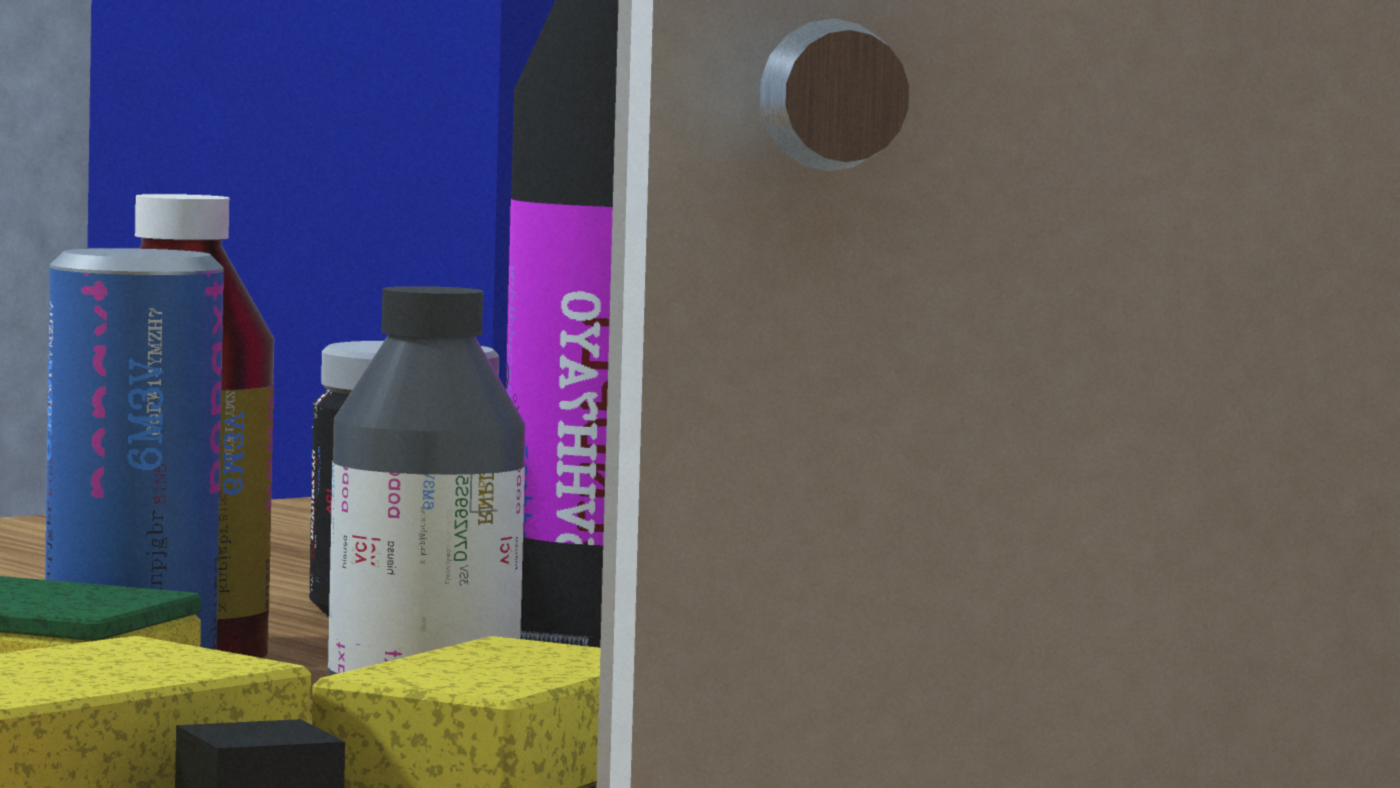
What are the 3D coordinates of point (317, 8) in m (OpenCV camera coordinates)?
(-0.354, -0.357, 3.703)

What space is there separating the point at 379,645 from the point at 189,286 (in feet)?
0.429

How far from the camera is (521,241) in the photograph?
1310 mm

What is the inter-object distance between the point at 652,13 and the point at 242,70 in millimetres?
3096

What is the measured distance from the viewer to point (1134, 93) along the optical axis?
2.533ft

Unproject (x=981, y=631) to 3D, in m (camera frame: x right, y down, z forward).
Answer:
(0.054, 0.046, 0.773)

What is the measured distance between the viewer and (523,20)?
3.511m

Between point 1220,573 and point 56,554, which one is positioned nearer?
point 1220,573

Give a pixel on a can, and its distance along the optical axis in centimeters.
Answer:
(135, 422), 121.3 centimeters

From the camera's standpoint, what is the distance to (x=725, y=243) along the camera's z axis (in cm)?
75.0

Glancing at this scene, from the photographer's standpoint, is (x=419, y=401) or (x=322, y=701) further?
(x=419, y=401)

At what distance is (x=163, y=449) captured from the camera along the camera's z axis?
1.217 metres

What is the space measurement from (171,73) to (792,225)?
125.78 inches

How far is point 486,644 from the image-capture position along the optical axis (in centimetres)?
111.5

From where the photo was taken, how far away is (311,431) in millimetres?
3735

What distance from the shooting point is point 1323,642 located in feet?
2.610

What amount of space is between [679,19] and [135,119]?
10.675 feet
